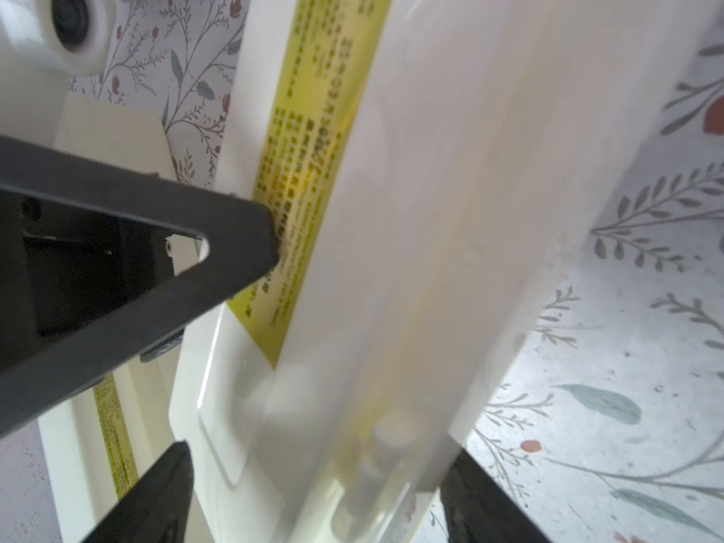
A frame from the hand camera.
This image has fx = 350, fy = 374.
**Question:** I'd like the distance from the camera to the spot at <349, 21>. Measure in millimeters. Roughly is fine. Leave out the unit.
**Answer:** 74

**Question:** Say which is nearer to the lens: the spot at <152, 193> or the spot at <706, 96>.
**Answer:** spot at <152, 193>

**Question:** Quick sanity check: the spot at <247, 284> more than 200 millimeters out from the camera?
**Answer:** No

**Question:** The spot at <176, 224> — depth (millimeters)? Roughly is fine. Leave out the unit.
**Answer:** 72

